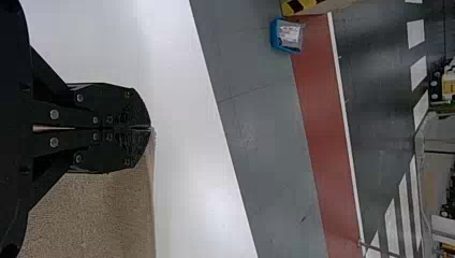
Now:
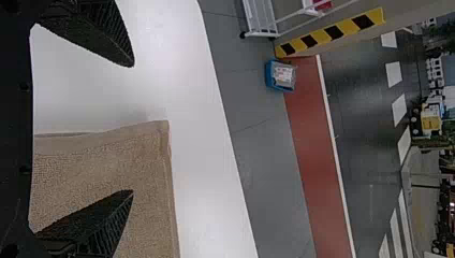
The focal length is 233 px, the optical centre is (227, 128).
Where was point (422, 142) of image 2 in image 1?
[440, 107]
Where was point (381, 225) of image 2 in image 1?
[389, 190]
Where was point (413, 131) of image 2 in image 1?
[432, 96]
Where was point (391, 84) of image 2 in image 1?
[411, 45]
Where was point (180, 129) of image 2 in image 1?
[148, 70]
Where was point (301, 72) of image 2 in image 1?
[309, 31]
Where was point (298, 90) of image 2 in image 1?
[306, 51]
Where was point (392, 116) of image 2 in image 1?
[409, 80]
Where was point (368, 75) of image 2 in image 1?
[386, 35]
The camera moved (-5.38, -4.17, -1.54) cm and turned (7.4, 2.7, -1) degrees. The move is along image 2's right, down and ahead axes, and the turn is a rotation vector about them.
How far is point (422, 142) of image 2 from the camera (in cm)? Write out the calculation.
Same point in image 1: (440, 107)
Lens distortion: small
Without the rotation = (440, 107) rotated by (-7.4, -2.7, 1) degrees = (420, 141)
Disparity in x = 420 - 422 = -2 px, too small to triangulate
Depth by eye ≈ 678.5 cm
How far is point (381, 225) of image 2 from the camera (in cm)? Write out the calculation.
Same point in image 1: (389, 190)
Lens distortion: small
Without the rotation = (389, 190) rotated by (-7.4, -2.7, 1) degrees = (379, 224)
Disparity in x = 379 - 381 = -2 px, too small to triangulate
Depth by eye ≈ 384.1 cm
